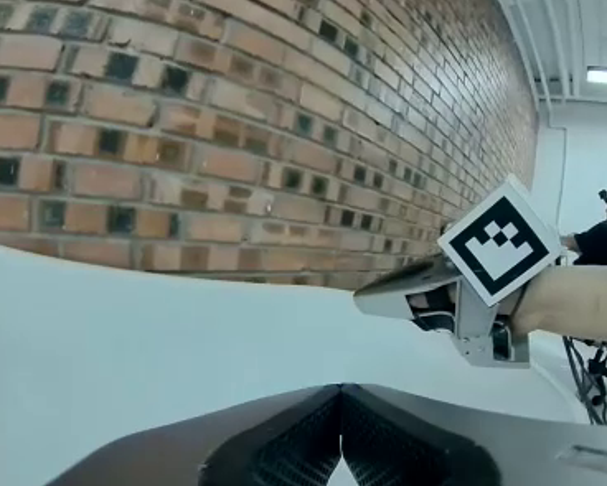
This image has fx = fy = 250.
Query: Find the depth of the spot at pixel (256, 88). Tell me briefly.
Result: Depth: 42.3 centimetres.
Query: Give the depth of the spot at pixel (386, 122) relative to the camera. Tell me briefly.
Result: Looks like 63.1 centimetres.
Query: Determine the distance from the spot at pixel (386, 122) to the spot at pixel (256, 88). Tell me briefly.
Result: Roughly 38.1 centimetres.
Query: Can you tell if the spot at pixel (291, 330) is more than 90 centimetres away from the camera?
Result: no
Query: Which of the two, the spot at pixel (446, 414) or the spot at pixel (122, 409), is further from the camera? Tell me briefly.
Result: The spot at pixel (122, 409) is deeper.
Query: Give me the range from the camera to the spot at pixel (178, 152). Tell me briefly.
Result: Around 38.3 centimetres.
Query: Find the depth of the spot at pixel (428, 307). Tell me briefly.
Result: 19.7 centimetres, roughly.
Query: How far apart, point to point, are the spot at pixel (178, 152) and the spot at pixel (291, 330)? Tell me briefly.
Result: Around 39.6 centimetres, point to point.
